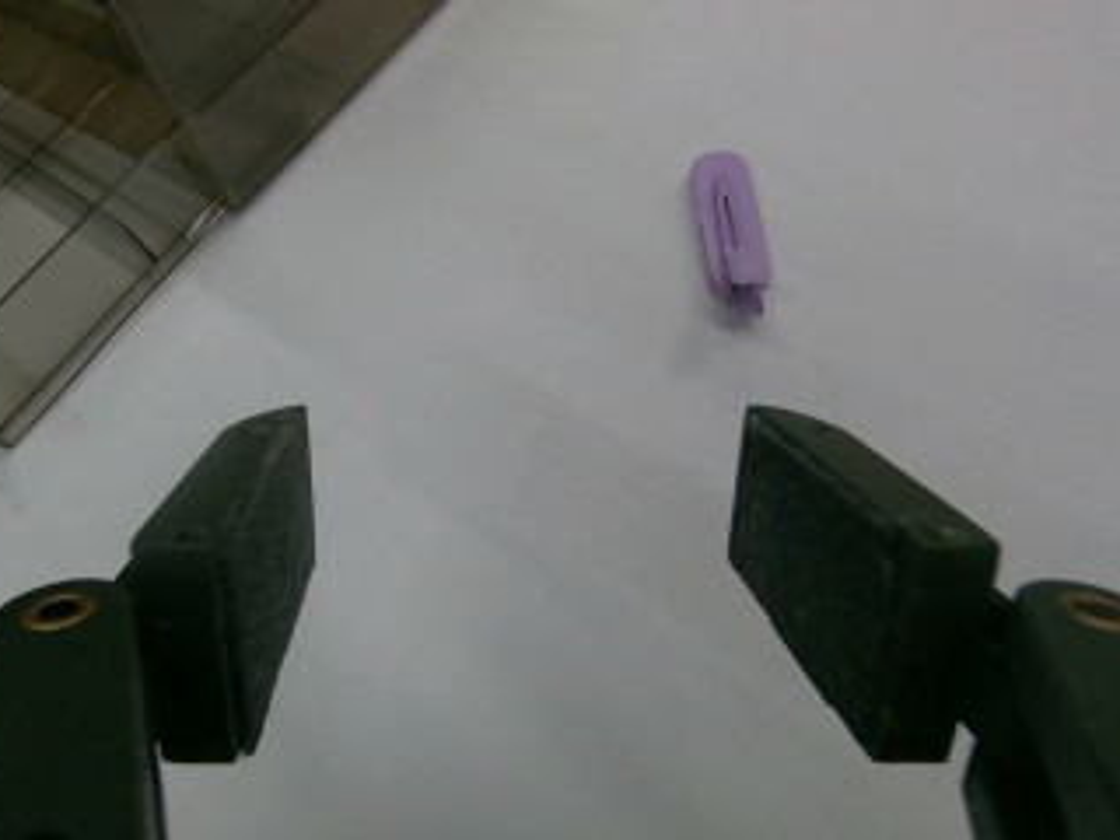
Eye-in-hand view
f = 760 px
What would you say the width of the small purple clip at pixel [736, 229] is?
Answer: 0.016 meters
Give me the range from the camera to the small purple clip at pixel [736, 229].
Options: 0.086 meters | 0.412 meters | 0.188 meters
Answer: 0.188 meters
